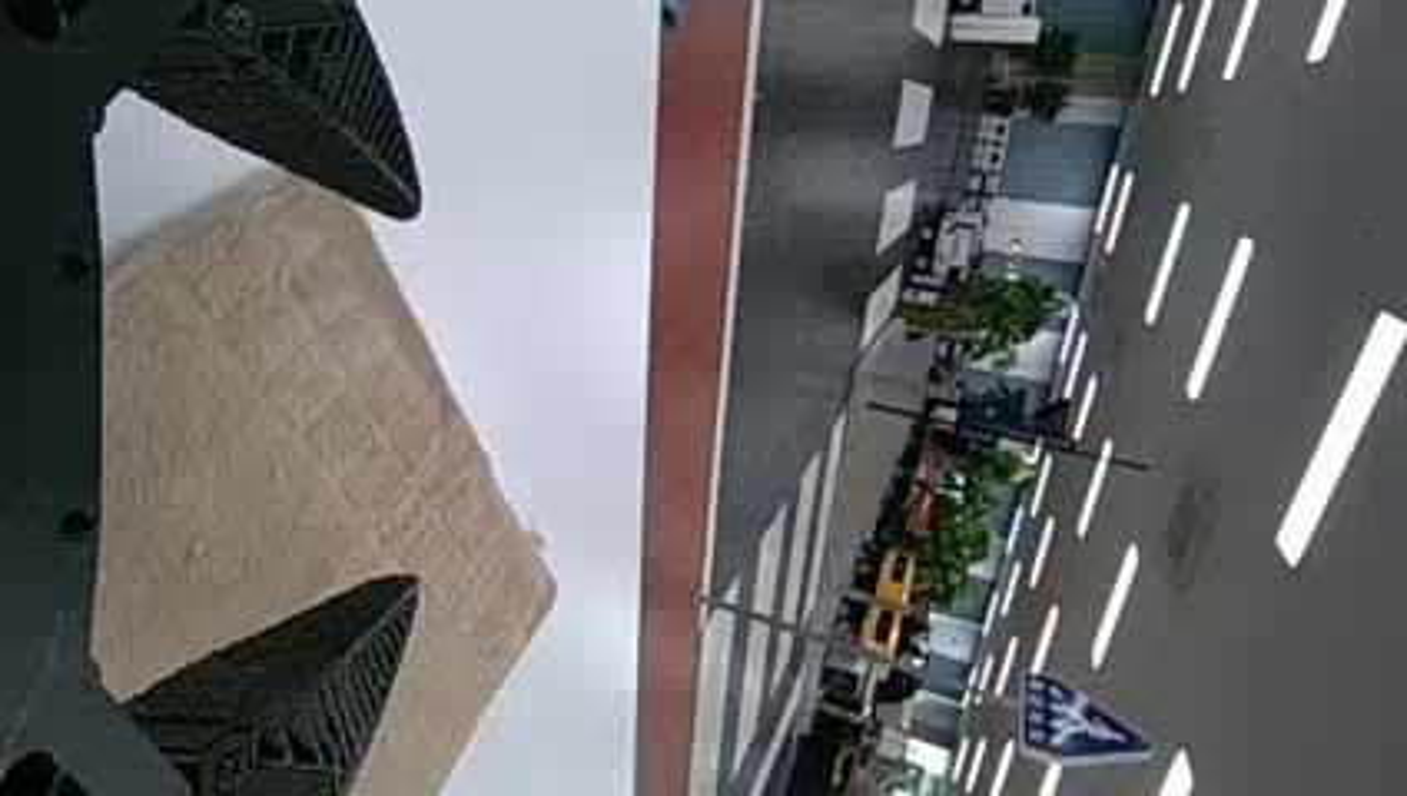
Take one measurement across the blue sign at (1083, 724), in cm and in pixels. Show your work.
Real span ≈ 46.8 cm
Endpoints: (1021, 714), (1138, 733)
Span in pixels = √((1138 − 1021)² + (733 − 714)²) = 119 px
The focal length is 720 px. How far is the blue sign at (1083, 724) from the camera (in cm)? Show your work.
Distance = focal length × real span ÷ span in pixels = 720 × 46.8 ÷ 119 = 283.2 cm
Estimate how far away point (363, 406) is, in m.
0.310
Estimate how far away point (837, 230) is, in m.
4.874
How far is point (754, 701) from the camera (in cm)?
561.3
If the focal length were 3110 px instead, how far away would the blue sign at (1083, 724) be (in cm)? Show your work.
Distance = focal length × real span ÷ span in pixels = 3110 × 46.8 ÷ 119 = 1223.1 cm
